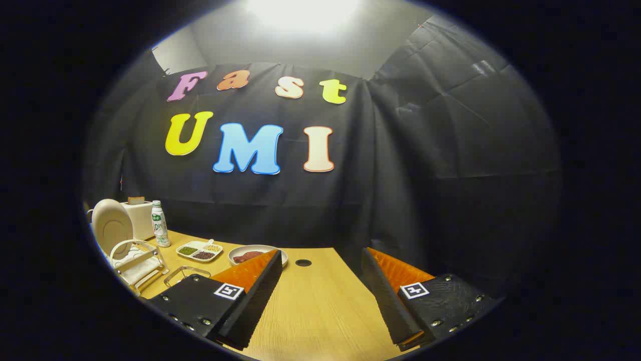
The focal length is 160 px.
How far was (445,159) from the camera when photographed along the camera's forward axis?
1.723 feet

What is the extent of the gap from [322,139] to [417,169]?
549 millimetres

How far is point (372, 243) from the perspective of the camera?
2.560 feet

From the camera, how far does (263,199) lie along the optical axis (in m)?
0.754

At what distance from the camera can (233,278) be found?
0.260ft

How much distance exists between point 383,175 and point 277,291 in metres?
0.774

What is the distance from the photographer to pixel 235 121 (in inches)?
29.32

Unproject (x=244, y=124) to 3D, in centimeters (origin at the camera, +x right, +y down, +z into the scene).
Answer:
(-44.2, -39.6, 76.2)

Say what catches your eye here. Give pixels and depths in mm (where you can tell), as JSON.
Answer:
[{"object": "low wire-rimmed basket", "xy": [187, 273]}, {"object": "green-labelled bottle", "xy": [159, 224]}, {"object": "wooden table", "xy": [320, 301], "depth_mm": 249}, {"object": "cream plate", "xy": [111, 224]}, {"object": "small white spoon-like handle", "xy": [210, 242], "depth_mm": 476}, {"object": "white wire dish rack", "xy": [137, 263]}]

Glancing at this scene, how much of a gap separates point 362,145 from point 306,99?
50.4cm

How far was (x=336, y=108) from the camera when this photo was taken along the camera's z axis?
97.3cm

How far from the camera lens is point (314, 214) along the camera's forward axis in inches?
32.03

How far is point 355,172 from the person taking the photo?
91.6 centimetres

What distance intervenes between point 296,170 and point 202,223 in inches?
23.10

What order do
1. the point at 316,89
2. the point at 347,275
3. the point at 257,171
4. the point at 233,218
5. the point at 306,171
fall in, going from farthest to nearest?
the point at 316,89 → the point at 306,171 → the point at 257,171 → the point at 233,218 → the point at 347,275

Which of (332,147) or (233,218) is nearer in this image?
(233,218)

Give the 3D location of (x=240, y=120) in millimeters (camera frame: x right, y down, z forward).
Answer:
(-469, -426, 754)

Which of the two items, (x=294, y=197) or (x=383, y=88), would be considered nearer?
(x=294, y=197)
